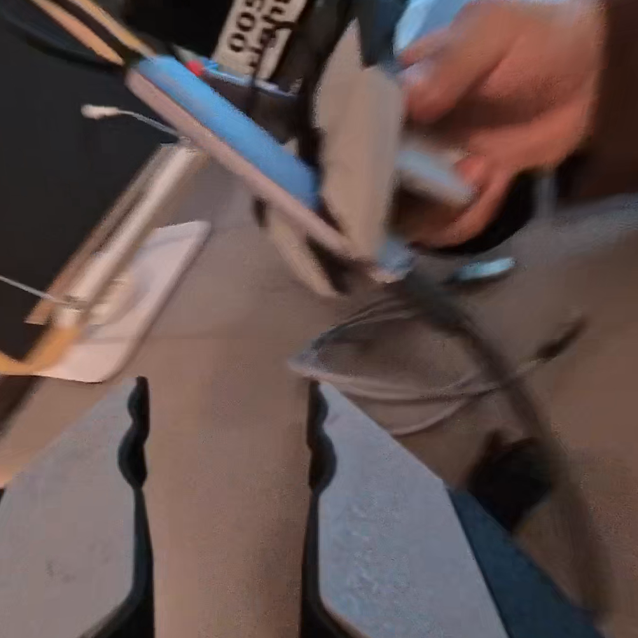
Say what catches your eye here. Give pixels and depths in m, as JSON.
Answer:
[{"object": "loose white plug", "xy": [98, 110], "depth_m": 0.474}]

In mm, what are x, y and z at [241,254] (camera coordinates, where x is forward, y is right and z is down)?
(515, -81, -56)

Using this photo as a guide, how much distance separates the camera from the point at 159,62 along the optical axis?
0.171 meters

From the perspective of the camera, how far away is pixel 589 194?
0.305m

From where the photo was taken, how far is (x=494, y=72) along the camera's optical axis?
9.65 inches

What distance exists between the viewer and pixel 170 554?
29.9cm

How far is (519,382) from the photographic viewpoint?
0.289 meters

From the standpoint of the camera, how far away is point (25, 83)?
45.7cm

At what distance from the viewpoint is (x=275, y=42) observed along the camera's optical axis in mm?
267

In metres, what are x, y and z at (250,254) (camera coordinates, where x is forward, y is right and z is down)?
(0.507, -0.071, -0.056)

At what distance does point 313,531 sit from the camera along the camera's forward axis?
0.264 ft

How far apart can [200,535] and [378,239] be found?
0.233 m
